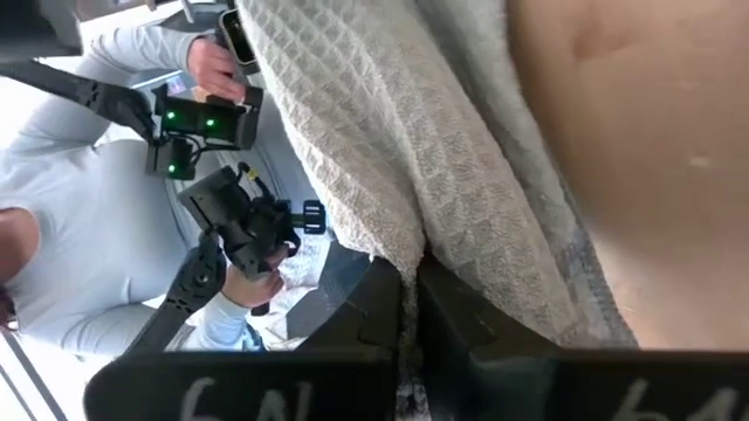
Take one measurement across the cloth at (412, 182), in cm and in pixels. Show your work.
True size ~ 6.2 cm
Edge pixels: (331, 214), (538, 133)
Apparent size = sqrt((538 - 331)**2 + (214 - 133)**2) = 222 px
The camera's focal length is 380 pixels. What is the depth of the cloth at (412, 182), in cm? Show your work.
Distance = focal length * true size / apparent size = 380 * 6.2 / 222 = 10.6 cm
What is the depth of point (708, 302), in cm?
9.7
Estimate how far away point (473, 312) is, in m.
0.070
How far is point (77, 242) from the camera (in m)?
0.573
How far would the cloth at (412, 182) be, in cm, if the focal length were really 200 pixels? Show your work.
Distance = focal length * true size / apparent size = 200 * 6.2 / 222 = 5.6 cm
